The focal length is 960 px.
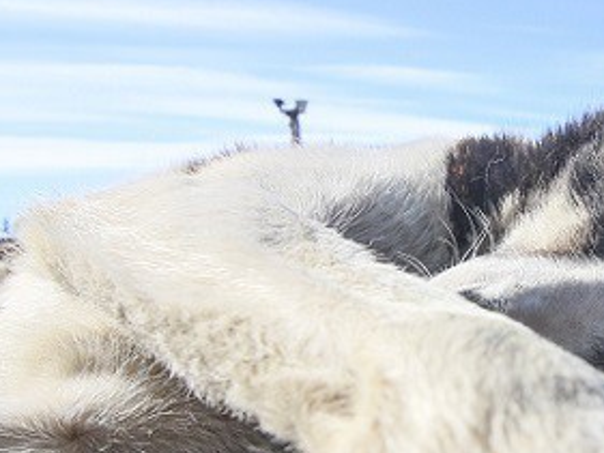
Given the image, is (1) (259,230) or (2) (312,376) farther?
(1) (259,230)

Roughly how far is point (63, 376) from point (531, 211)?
1.36m

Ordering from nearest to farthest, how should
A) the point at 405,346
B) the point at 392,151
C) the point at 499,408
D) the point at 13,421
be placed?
1. the point at 499,408
2. the point at 405,346
3. the point at 13,421
4. the point at 392,151

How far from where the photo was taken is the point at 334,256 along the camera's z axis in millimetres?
1742

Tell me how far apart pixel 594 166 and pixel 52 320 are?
1584 mm

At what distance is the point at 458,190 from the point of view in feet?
9.82

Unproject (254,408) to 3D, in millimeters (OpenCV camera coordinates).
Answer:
(-70, 286, 1514)

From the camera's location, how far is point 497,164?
9.98 ft

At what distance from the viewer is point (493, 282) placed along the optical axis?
2.19 m

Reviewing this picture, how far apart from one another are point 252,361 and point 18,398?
119 cm

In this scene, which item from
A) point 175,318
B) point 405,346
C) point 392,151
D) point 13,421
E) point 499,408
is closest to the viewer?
point 499,408

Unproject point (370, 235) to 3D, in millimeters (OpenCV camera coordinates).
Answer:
(196, 25, 2690)

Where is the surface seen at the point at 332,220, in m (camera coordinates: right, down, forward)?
(0.08, -0.02, 2.58)

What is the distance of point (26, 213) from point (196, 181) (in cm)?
53

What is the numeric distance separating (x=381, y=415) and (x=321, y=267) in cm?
54

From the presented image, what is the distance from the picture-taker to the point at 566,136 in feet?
10.3

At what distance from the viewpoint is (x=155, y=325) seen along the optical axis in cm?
186

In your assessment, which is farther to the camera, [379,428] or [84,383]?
[84,383]

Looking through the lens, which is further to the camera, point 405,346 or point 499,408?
point 405,346

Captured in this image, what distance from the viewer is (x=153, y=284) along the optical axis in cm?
193

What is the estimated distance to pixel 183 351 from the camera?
176 cm

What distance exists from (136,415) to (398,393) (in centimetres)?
135

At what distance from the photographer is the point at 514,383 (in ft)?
3.60
